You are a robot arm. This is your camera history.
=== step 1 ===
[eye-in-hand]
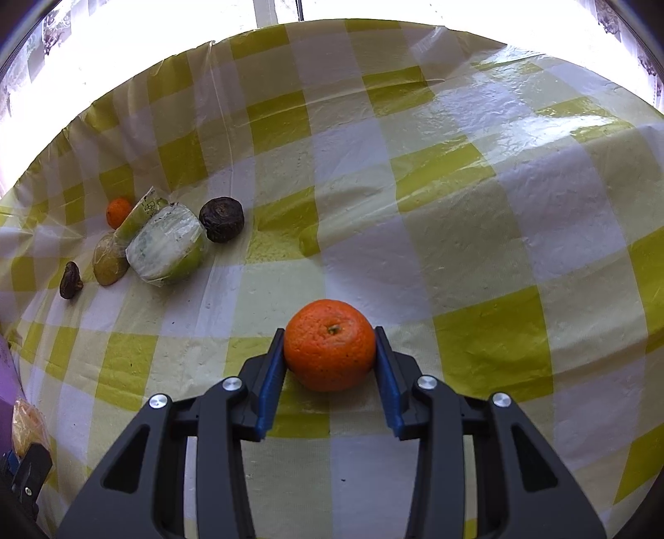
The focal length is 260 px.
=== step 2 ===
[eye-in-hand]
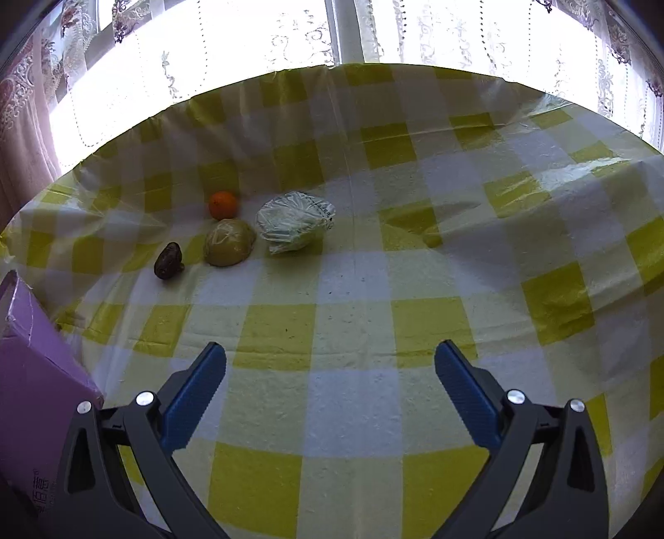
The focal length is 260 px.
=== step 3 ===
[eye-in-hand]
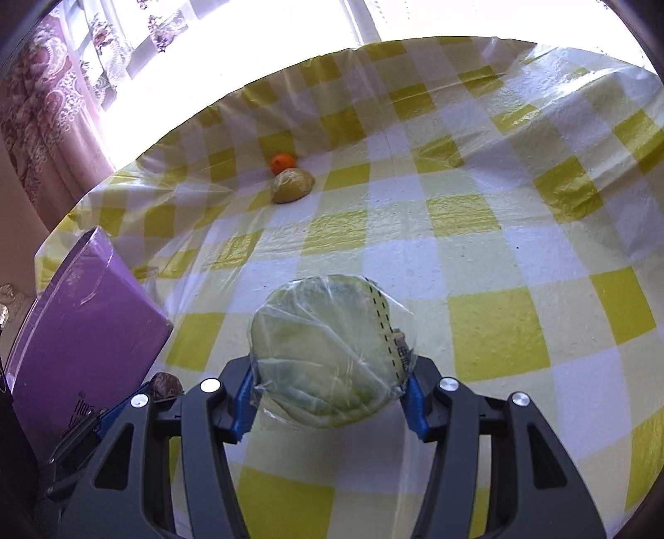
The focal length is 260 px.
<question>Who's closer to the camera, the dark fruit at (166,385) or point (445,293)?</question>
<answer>the dark fruit at (166,385)</answer>
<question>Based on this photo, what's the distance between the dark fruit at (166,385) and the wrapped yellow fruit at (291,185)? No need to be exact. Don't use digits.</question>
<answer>twenty-six centimetres</answer>
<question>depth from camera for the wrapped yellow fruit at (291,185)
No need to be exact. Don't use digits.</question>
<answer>thirty centimetres</answer>
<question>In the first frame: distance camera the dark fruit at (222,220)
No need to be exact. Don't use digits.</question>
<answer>eighteen centimetres</answer>
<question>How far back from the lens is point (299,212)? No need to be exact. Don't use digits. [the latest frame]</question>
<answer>twenty-eight centimetres</answer>
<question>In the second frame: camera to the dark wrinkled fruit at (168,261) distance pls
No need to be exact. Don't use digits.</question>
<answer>twenty-three centimetres</answer>
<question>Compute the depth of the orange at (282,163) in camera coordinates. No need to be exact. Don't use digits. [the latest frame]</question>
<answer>thirty-five centimetres</answer>
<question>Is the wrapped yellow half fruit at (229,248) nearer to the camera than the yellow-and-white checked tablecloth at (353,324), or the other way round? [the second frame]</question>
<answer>the yellow-and-white checked tablecloth</answer>
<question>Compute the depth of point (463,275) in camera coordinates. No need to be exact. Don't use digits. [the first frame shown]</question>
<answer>eleven centimetres</answer>
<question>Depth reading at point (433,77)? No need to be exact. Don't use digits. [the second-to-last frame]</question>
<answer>twenty-three centimetres</answer>
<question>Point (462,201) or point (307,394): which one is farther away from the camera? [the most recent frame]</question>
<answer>point (462,201)</answer>
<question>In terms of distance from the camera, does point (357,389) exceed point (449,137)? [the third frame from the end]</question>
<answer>no</answer>
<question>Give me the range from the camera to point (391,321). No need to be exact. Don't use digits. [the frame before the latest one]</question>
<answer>eighteen centimetres</answer>
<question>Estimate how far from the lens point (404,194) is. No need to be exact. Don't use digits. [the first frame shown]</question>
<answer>fourteen centimetres</answer>
